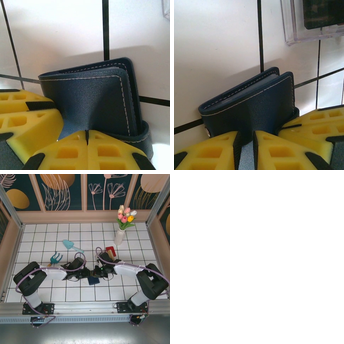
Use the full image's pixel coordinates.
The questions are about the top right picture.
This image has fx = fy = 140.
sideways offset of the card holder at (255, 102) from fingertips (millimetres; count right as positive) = 6
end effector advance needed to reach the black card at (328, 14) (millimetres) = 64
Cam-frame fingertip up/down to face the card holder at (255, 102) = up
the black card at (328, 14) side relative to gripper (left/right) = right
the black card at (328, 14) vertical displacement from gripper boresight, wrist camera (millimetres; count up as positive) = 74
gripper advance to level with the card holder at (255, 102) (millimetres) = 10
